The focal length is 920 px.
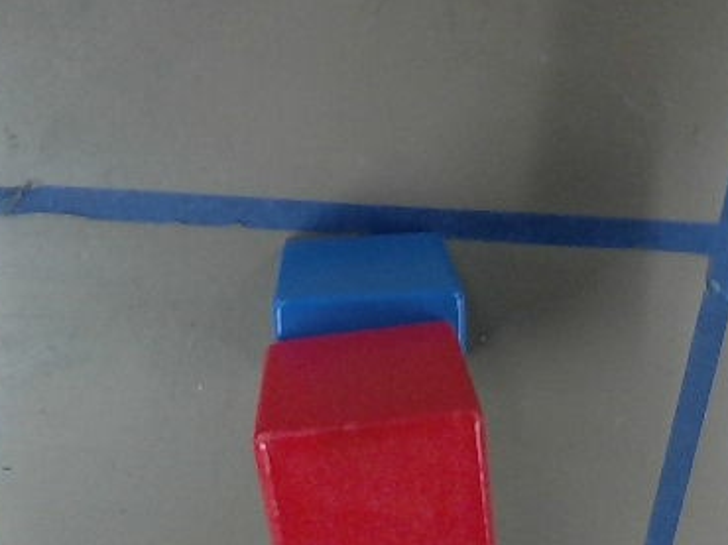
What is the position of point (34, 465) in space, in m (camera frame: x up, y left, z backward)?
(-0.064, 0.110, -0.299)

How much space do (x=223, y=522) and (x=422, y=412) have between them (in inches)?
5.53

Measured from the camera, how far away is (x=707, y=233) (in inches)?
10.98

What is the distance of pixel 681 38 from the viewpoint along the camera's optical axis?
0.849ft

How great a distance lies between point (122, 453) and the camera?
298 mm

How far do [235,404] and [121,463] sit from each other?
0.146 feet

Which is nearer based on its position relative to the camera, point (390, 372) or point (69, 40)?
point (390, 372)

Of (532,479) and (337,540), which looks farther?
(532,479)

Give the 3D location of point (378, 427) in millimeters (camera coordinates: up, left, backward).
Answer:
(-33, -3, -193)

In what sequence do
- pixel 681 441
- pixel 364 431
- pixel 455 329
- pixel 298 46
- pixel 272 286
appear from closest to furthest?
pixel 364 431 → pixel 455 329 → pixel 298 46 → pixel 272 286 → pixel 681 441

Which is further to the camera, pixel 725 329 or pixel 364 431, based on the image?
pixel 725 329

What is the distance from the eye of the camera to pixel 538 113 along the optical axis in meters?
0.26

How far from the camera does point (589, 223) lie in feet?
0.91

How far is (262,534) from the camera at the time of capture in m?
0.31

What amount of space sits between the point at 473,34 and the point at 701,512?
0.18 m

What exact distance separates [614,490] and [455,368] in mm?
128

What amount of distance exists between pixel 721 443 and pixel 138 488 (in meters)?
0.19

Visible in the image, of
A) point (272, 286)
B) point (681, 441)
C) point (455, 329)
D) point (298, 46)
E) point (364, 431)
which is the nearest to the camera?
point (364, 431)

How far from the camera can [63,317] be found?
281 millimetres

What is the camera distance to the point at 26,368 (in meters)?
0.29

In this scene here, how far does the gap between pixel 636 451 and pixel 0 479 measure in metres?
0.21

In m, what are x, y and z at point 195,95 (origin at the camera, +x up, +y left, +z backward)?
(0.050, 0.048, -0.259)

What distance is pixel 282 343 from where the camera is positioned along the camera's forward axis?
23.0 cm
